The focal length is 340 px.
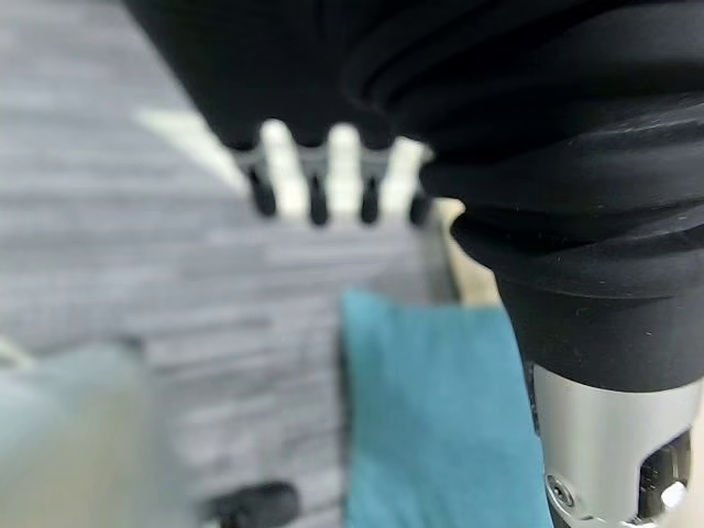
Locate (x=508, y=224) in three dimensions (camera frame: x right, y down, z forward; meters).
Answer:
(0.036, -0.014, 0.082)

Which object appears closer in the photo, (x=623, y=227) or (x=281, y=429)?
(x=623, y=227)

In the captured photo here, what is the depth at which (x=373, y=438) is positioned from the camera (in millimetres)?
536

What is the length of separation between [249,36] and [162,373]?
0.546m

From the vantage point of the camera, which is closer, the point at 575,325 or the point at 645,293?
the point at 645,293

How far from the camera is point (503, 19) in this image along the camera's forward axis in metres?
0.052

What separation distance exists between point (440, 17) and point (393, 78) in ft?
0.052

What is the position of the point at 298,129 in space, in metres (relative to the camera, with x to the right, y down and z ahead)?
(-0.018, -0.045, 0.101)

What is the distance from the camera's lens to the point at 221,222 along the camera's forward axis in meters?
0.612

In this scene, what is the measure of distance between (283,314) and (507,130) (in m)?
0.555

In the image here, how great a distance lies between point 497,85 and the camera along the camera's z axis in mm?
59

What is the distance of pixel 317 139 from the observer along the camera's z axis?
0.355 feet

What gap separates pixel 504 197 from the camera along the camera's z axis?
6.8cm

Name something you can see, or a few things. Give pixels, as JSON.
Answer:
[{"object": "blue cushion", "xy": [440, 408]}]

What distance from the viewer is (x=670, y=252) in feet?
0.238

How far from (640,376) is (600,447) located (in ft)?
0.106

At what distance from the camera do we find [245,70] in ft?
0.254

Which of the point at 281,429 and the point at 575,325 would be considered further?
the point at 281,429
